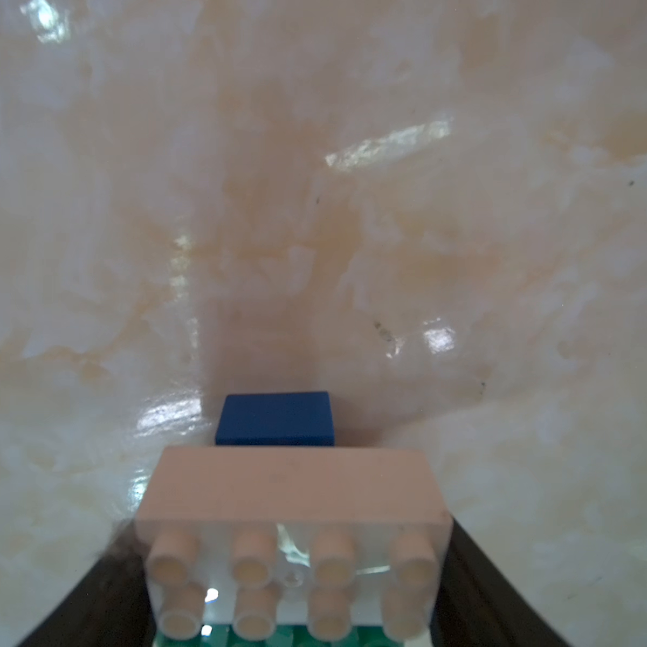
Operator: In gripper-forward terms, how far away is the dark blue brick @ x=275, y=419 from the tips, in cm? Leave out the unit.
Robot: 1.6
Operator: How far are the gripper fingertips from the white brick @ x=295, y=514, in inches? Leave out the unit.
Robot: 1.2
